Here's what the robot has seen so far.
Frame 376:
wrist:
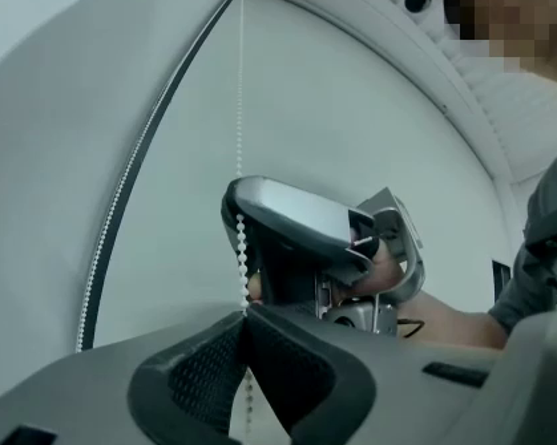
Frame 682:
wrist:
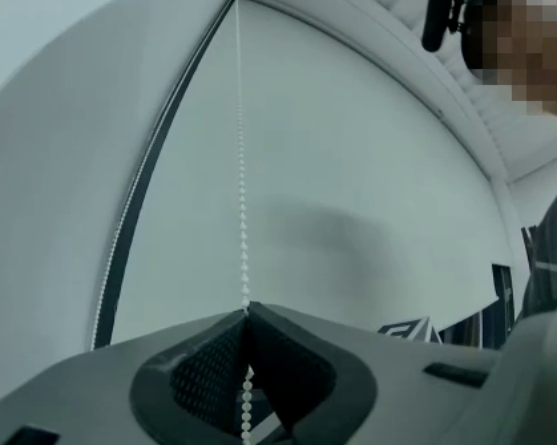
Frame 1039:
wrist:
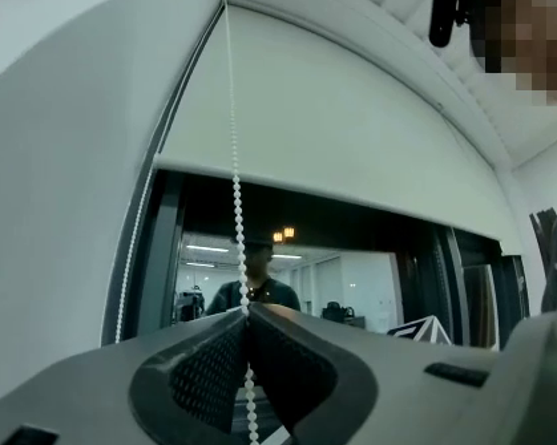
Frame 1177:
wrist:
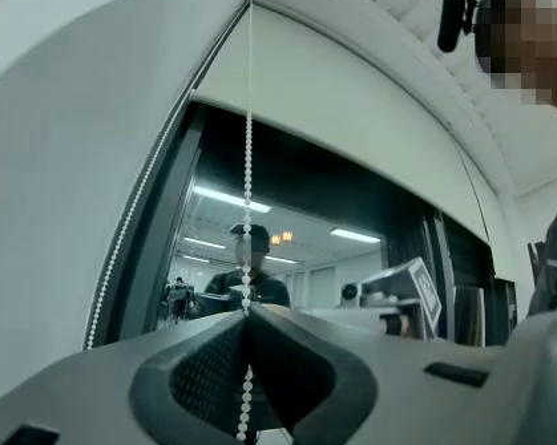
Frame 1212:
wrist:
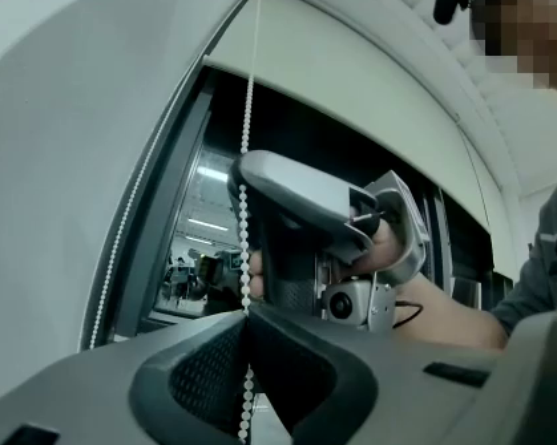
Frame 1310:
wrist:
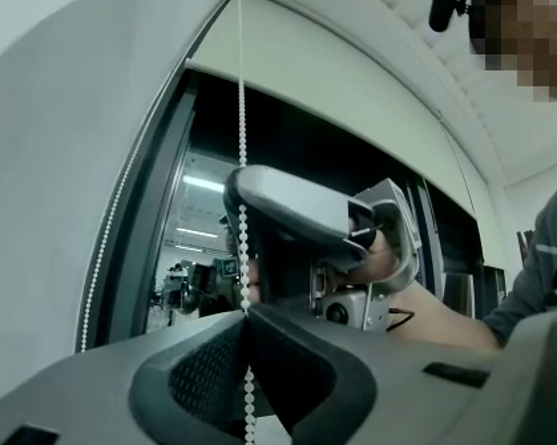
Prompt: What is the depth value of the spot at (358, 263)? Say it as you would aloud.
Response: Fifteen centimetres

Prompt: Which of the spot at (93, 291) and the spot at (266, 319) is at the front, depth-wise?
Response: The spot at (266, 319)

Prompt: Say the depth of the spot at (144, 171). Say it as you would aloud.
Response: Twenty-seven centimetres

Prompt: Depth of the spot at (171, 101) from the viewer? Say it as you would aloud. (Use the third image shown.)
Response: Twenty-nine centimetres

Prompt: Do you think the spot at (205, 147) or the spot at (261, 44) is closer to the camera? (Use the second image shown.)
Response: The spot at (205, 147)

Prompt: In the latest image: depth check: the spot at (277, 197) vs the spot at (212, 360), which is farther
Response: The spot at (277, 197)

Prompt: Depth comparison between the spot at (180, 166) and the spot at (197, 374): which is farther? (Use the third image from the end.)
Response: The spot at (180, 166)

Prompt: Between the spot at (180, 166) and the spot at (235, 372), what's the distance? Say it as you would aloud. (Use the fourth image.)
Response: Thirty-three centimetres

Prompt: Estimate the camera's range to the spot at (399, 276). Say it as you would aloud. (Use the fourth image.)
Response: Nineteen centimetres

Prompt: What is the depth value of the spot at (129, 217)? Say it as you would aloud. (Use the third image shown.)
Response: Twenty-three centimetres

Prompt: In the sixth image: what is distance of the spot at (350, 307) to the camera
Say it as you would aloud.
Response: Fourteen centimetres

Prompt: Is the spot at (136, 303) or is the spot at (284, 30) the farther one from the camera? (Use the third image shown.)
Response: The spot at (284, 30)

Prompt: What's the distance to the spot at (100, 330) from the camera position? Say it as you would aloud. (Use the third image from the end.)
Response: Seventeen centimetres

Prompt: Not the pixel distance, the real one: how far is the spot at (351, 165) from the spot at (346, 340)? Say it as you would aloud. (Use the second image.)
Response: Forty-three centimetres

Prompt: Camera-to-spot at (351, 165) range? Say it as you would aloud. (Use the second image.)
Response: Forty-four centimetres

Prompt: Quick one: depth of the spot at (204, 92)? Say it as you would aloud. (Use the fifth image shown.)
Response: Thirty-six centimetres

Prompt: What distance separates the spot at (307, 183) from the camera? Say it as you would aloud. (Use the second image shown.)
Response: Thirty-five centimetres

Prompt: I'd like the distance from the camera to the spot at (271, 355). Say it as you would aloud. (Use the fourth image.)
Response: Nine centimetres

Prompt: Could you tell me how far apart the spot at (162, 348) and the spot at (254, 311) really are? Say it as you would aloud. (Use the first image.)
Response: Five centimetres

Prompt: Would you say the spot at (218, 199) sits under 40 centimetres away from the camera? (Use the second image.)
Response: Yes

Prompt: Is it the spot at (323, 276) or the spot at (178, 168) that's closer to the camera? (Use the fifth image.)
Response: The spot at (323, 276)

